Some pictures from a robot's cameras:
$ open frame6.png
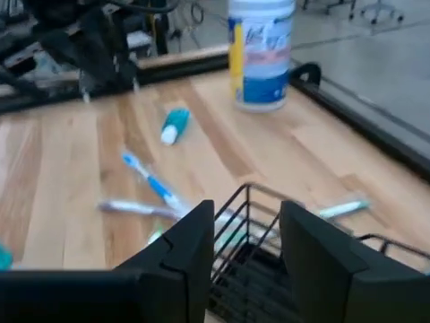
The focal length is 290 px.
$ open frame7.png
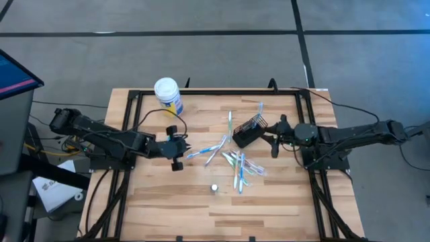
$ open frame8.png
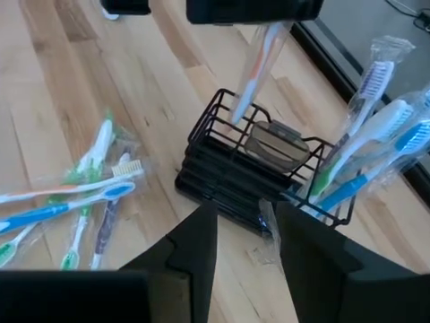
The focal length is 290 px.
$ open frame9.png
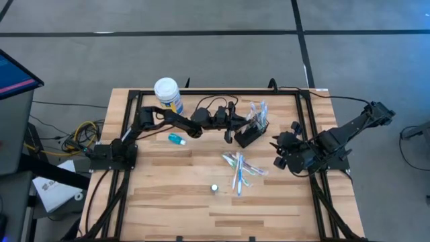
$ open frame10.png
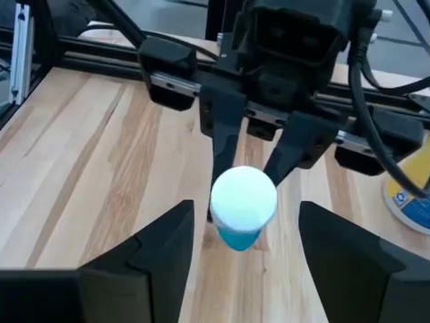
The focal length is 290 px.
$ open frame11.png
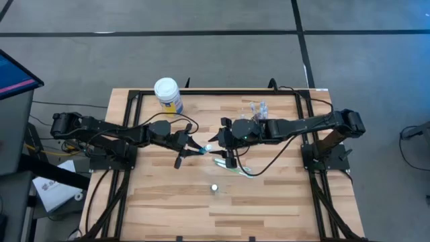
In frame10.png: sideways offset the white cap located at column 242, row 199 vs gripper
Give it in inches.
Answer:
Left 0.1 inches.
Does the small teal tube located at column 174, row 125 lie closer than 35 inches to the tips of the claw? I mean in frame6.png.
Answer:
Yes.
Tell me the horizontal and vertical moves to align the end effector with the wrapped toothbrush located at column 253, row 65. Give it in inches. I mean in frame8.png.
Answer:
Right 0.5 inches, up 1.9 inches.
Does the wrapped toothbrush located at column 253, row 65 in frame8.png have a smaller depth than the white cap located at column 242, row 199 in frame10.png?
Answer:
No.
